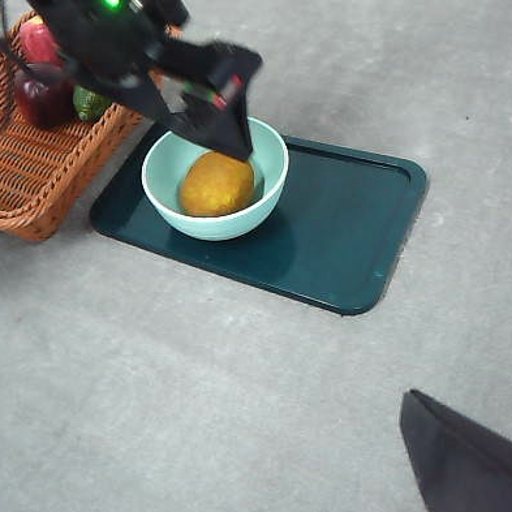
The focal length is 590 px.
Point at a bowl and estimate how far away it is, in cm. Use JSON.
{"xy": [163, 180], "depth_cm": 49.1}
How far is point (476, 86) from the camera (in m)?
0.556
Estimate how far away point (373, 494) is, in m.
0.365
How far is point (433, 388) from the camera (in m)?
0.397
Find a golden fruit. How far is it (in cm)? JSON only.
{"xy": [218, 185], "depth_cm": 46.7}
